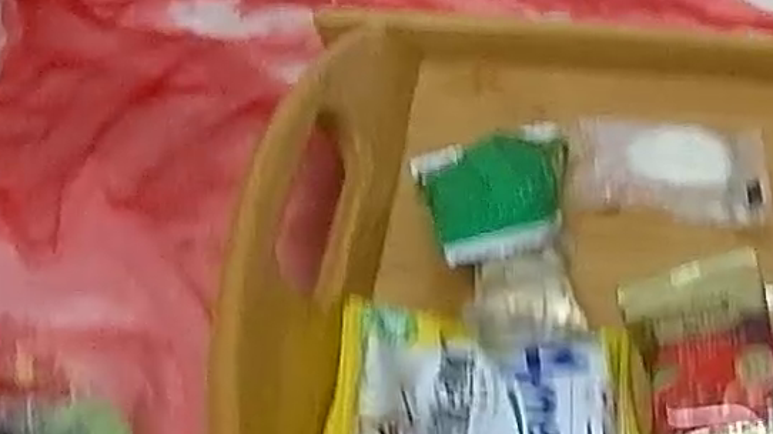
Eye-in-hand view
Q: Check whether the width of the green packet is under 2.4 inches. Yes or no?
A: yes
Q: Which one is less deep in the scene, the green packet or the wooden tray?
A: green packet
